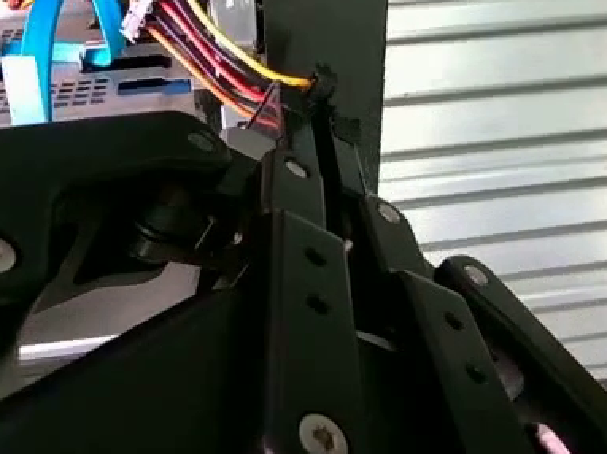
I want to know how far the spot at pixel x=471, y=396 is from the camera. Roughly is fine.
Maybe 8 cm.
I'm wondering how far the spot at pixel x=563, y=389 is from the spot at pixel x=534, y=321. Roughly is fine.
Looks like 2 cm.
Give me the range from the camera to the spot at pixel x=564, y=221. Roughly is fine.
47 cm.
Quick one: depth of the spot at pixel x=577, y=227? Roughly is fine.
Close to 48 cm.
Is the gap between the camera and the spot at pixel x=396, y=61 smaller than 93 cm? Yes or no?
Yes
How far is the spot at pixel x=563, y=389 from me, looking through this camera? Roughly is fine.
It's roughly 10 cm from the lens.
